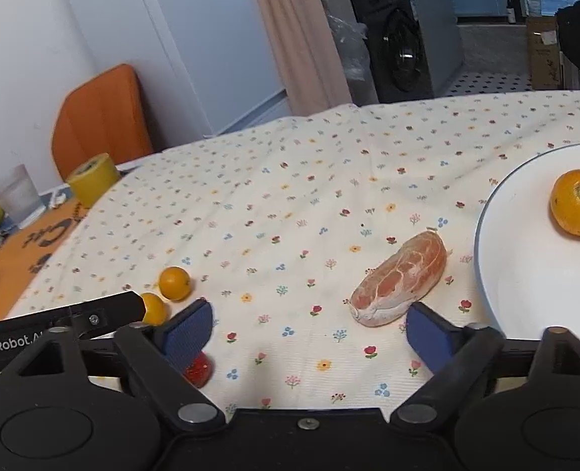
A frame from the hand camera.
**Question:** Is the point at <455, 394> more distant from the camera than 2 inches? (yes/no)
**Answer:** Yes.

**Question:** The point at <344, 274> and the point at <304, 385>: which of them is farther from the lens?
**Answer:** The point at <344, 274>.

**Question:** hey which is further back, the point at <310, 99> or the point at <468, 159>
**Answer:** The point at <310, 99>.

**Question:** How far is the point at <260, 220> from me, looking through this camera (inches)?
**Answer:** Approximately 12.7 inches.

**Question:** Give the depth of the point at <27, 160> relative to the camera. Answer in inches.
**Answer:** Approximately 42.1 inches.

